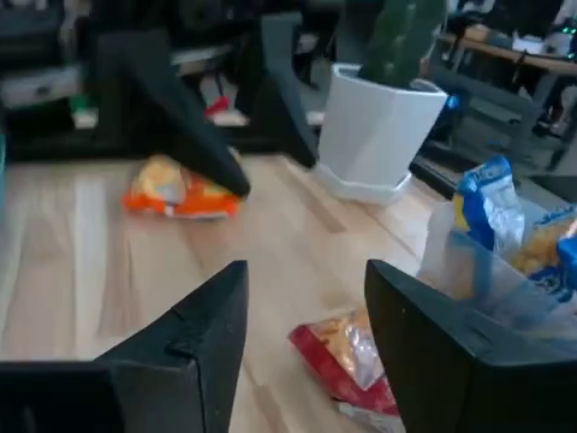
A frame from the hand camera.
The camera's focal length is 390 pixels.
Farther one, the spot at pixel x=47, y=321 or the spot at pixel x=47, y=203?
The spot at pixel x=47, y=203 is further.
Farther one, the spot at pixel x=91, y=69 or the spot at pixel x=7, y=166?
The spot at pixel x=7, y=166 is further.
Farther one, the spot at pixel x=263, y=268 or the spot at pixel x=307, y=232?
The spot at pixel x=307, y=232 is further.
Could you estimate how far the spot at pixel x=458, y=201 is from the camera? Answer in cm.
Somewhere near 31.4 cm.
